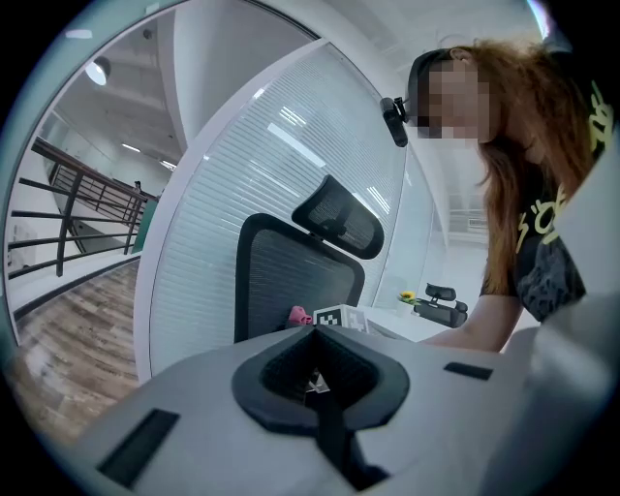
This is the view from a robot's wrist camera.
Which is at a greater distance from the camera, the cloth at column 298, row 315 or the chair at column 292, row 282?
chair

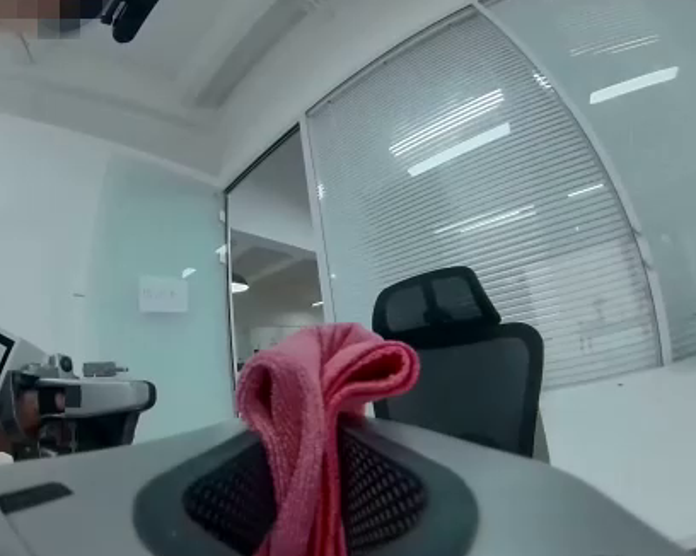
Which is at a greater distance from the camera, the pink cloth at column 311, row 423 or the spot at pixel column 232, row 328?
spot at pixel column 232, row 328

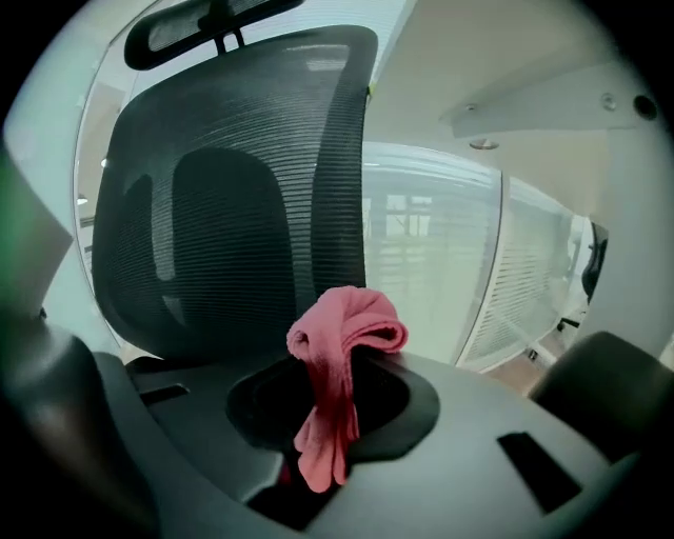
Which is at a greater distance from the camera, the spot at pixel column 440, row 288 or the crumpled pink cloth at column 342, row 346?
spot at pixel column 440, row 288

